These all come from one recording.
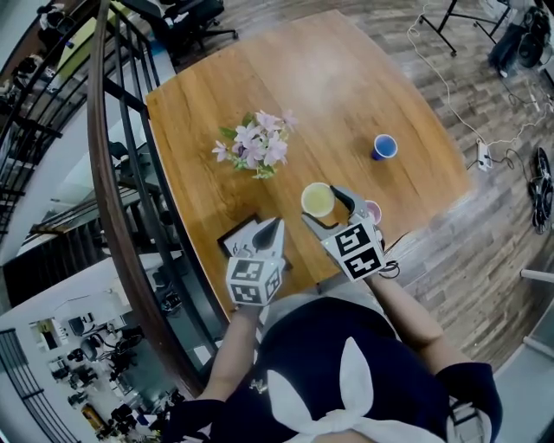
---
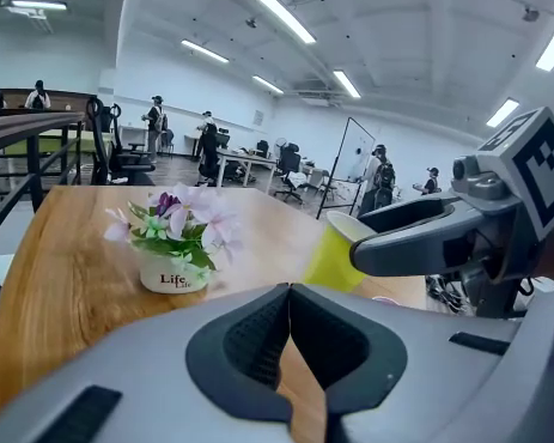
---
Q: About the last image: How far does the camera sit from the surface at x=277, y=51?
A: The surface at x=277, y=51 sits 343.5 centimetres from the camera.
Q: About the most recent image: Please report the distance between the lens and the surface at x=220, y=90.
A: The camera's distance to the surface at x=220, y=90 comes out to 481.5 centimetres.
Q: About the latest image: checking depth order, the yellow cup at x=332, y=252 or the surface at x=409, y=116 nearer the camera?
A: Depth-wise, of the yellow cup at x=332, y=252 and the surface at x=409, y=116, the nearer is the yellow cup at x=332, y=252.
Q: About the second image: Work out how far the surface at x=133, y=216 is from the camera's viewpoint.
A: The depth of the surface at x=133, y=216 is 45.6 centimetres.
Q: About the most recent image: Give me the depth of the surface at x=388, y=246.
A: The estimated depth of the surface at x=388, y=246 from the camera is 10.5 centimetres.
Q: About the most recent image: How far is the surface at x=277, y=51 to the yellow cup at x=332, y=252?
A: The surface at x=277, y=51 and the yellow cup at x=332, y=252 sit about 545.4 centimetres from each other.
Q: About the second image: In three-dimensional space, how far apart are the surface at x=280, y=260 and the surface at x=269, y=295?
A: Measured point to point, the surface at x=280, y=260 and the surface at x=269, y=295 are 38.9 centimetres apart.
